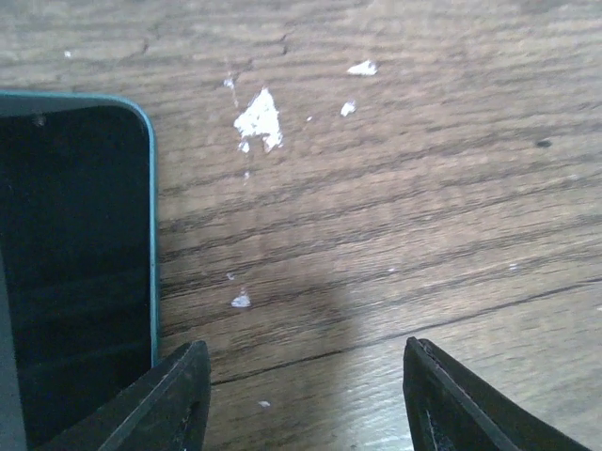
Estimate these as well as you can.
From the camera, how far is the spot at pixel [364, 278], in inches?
It's roughly 4.7 in from the lens.
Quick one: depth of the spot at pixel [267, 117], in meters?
About 0.121 m from the camera.
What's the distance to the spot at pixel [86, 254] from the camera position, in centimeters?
The camera is 9.5 cm from the spot at pixel [86, 254].
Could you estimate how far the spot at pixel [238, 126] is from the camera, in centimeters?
About 11.8 cm from the camera.
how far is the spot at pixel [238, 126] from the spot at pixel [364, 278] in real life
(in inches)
Looks like 2.5 in.
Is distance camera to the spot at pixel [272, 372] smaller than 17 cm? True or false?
true
